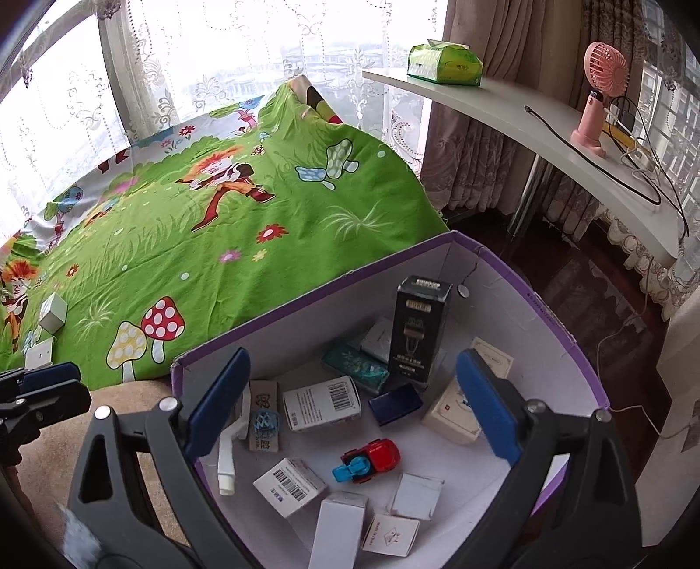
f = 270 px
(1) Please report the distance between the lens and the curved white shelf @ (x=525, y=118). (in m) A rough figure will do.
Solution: 0.30
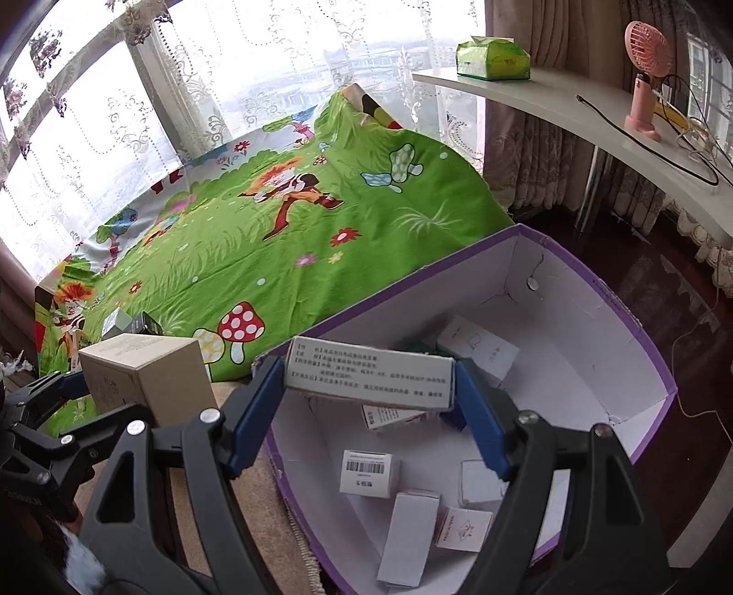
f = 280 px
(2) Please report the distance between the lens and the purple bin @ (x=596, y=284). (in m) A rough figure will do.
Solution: 0.20
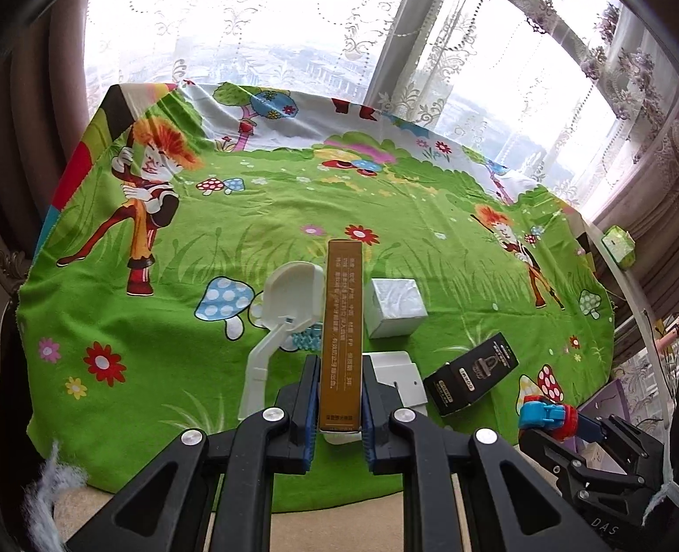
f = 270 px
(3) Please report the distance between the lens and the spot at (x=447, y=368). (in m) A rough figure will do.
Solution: 0.18
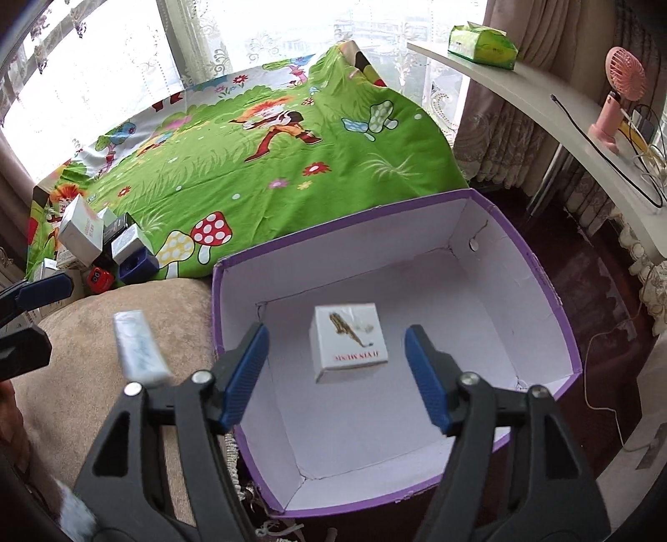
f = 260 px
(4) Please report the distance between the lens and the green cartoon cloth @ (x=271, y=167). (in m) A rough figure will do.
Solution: 0.33
